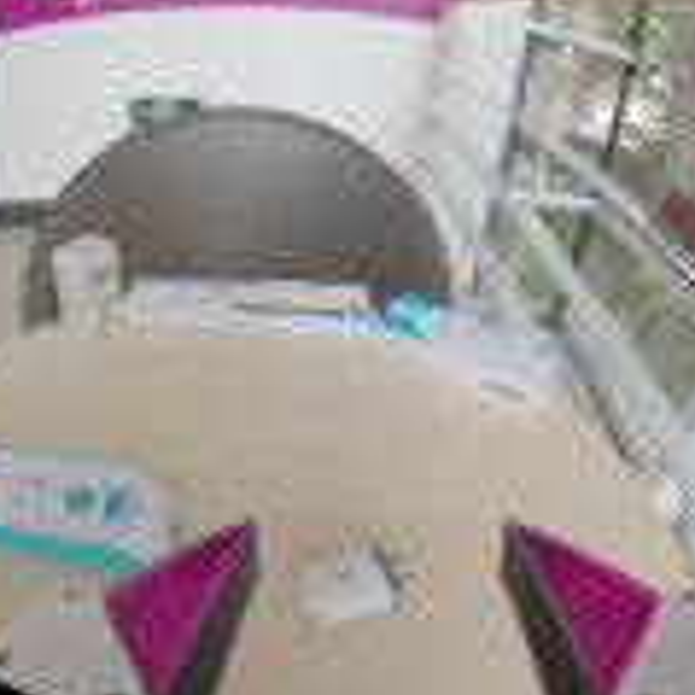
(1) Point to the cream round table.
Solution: (x=376, y=435)
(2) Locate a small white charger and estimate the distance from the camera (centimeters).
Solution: (x=353, y=581), 25 cm
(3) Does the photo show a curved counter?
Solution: yes
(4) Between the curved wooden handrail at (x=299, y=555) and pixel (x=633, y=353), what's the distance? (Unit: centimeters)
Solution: not in frame
